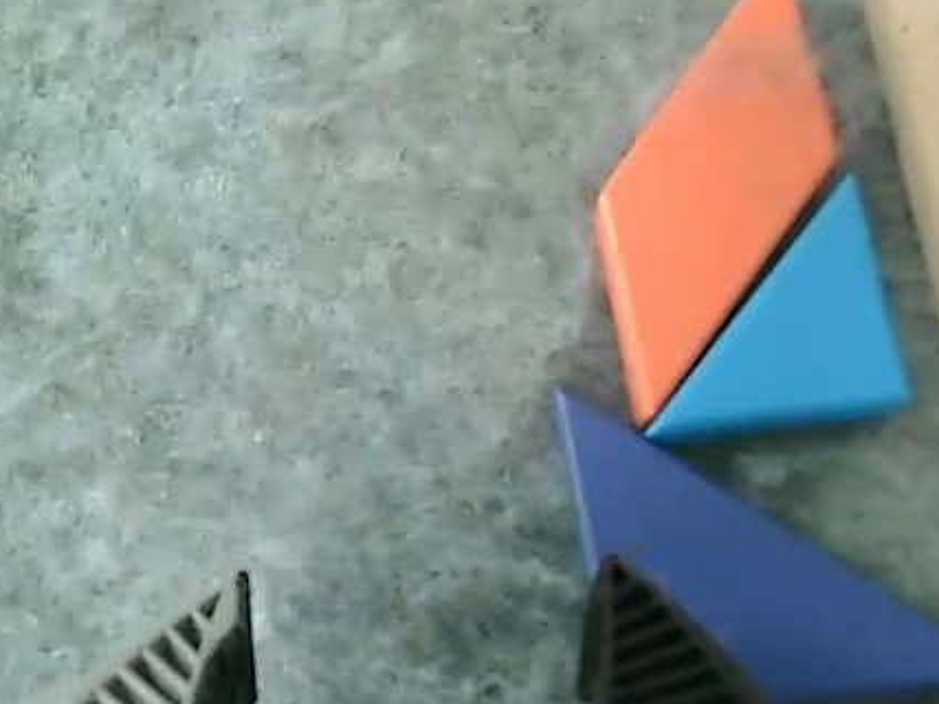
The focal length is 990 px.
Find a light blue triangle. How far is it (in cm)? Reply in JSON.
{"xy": [797, 326], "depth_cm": 13.7}
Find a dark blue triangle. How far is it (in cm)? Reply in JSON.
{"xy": [764, 581], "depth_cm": 13.0}
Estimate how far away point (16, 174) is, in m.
0.185
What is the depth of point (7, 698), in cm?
16.3
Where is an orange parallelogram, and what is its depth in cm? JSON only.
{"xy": [720, 185], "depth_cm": 14.5}
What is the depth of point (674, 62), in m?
0.159
